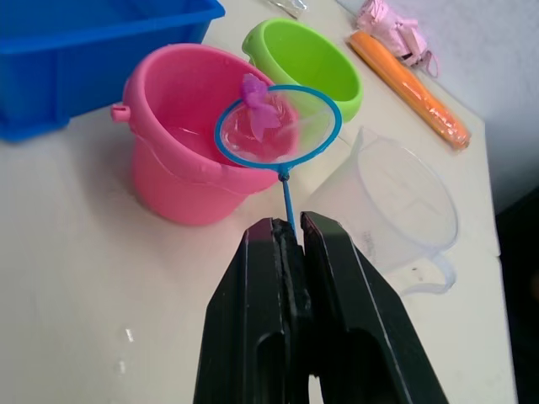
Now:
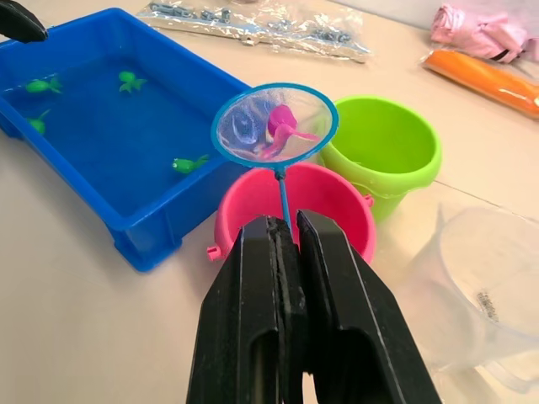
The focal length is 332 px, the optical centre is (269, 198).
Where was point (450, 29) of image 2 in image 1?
[374, 17]
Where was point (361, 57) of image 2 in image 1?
[296, 10]
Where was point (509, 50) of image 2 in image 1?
[412, 53]
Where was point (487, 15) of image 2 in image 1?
[403, 17]
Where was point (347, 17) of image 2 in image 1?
out of view
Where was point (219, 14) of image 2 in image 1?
out of view
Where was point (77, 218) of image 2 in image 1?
out of view
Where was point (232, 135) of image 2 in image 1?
out of view
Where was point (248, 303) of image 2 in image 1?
on the gripper
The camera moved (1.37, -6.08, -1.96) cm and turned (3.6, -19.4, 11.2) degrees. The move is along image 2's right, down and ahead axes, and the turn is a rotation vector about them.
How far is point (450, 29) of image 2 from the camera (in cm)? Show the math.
Match in image 1: (374, 17)
Lens distortion: small
Without the rotation = (374, 17) rotated by (-3.6, 19.4, -11.2) degrees = (467, -14)
Shift in y = -14 - 29 = -43 px
Pixels from centre = -14 - 198 = -212 px
Depth = (focal length × move down - pixels from centre × move ahead) / shift = (332 × (-6.08) - (-212) × (-1.96)) / (-43) = (-2018.56 - 415.52) / (-43) = -2434.08 / (-43) = 56.6 cm
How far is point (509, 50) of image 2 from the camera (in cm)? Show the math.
Match in image 1: (412, 53)
Lens distortion: small
Without the rotation = (412, 53) rotated by (-3.6, 19.4, -11.2) degrees = (527, 7)
Shift in y = 7 - 50 = -43 px
Pixels from centre = 7 - 198 = -191 px
Depth = (focal length × move down - pixels from centre × move ahead) / shift = (332 × (-6.08) - (-191) × (-1.96)) / (-43) = (-2018.56 - 374.36) / (-43) = -2392.92 / (-43) = 55.6 cm
